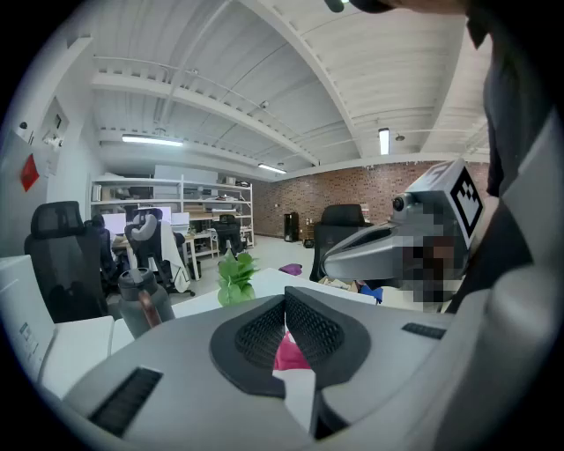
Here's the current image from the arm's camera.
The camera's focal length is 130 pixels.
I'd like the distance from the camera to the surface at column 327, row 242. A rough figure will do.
around 44 in
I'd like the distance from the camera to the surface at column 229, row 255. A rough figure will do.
around 14 in
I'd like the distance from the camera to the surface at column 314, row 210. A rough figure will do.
around 186 in
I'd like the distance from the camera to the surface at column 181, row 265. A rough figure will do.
around 48 in
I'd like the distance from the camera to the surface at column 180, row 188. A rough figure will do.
around 97 in
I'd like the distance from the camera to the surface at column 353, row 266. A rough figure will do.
around 5 in
